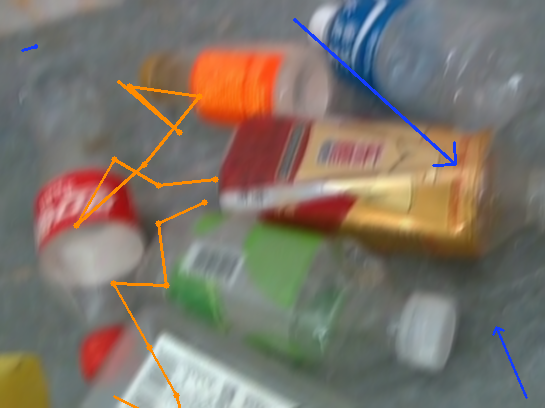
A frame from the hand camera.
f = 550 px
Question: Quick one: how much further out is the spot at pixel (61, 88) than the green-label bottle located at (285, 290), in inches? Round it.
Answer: 7 in

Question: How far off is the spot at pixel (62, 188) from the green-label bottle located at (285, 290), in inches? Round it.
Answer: 7 in

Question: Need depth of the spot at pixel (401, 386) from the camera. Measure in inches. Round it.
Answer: 11 in

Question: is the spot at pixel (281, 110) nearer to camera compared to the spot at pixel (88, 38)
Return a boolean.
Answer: True

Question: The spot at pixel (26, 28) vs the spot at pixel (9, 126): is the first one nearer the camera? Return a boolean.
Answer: False

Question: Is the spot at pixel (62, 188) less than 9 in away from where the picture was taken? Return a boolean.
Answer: False

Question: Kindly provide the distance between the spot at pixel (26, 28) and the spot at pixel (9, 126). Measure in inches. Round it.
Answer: 6 in

